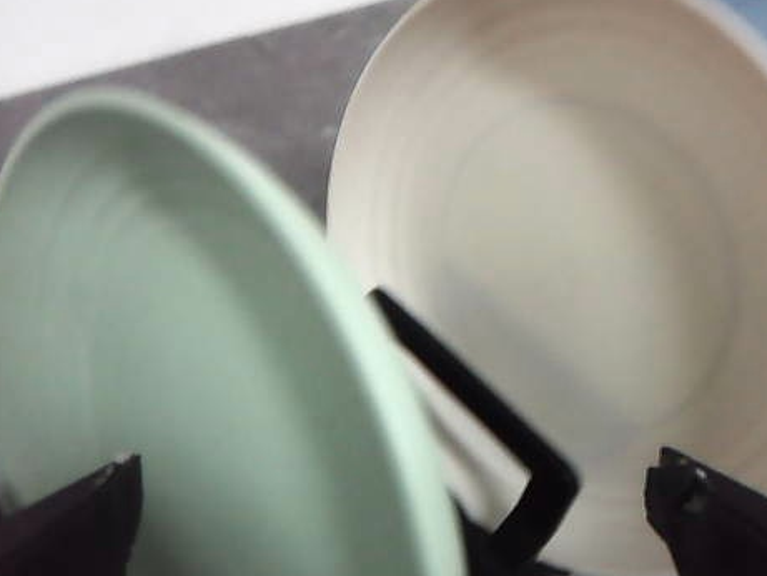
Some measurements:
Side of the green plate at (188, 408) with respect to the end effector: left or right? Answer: Left.
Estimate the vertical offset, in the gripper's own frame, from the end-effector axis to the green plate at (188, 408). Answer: 24 millimeters down.
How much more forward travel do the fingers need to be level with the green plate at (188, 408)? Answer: Approx. 74 millimeters.
